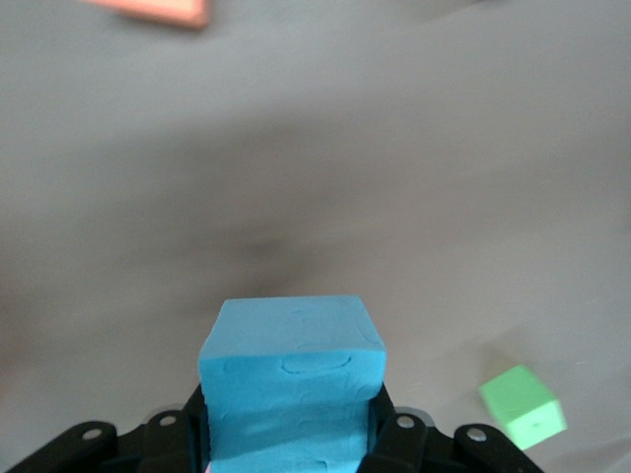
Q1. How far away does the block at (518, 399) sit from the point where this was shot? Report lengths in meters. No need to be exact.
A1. Approx. 0.44 meters.

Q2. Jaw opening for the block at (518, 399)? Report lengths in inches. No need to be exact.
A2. Approx. 3 inches.

